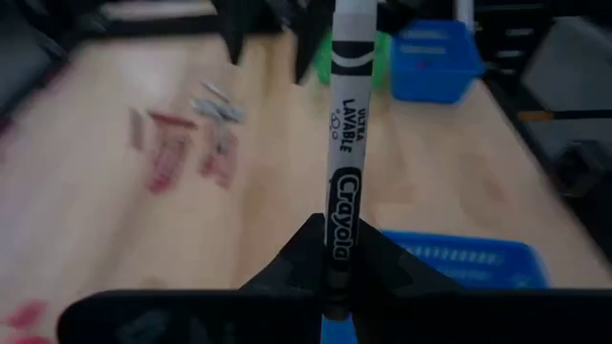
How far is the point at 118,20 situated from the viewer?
663 millimetres

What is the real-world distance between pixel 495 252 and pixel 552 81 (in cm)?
215.6

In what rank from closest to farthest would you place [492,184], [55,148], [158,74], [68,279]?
[68,279], [492,184], [55,148], [158,74]

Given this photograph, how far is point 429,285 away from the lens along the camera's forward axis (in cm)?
6.0

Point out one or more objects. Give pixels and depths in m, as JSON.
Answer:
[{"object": "silver-grey crayon", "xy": [345, 124], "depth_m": 0.066}]

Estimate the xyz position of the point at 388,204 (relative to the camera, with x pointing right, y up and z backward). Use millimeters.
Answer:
(86, -32, -328)

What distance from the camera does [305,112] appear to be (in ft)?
1.45

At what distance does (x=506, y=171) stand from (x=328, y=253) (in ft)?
1.15

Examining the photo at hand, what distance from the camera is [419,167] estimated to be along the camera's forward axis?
361 millimetres

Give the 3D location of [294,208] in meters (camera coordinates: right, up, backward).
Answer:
(-0.015, -0.036, -0.332)

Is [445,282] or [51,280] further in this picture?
[51,280]

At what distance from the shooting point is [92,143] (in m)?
0.42

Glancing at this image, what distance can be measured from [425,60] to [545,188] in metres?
0.28

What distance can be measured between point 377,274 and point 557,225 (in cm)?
33.0

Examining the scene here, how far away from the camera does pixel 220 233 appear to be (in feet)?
1.04

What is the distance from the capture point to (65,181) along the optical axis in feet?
1.24

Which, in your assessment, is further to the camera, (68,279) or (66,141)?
(66,141)

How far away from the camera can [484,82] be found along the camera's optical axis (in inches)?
18.36
